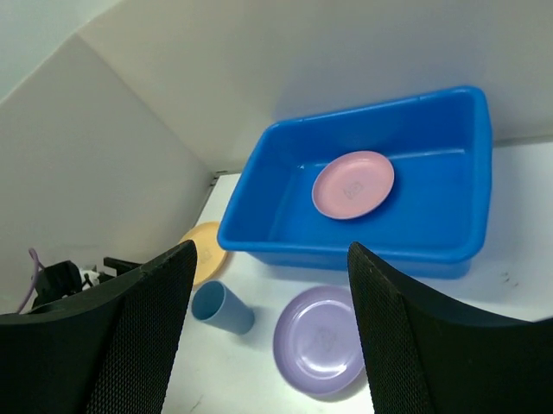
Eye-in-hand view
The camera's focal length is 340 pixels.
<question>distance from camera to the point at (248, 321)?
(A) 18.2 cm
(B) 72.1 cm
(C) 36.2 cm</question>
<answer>(B)</answer>
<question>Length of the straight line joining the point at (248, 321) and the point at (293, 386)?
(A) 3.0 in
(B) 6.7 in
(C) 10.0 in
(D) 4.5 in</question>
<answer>(B)</answer>
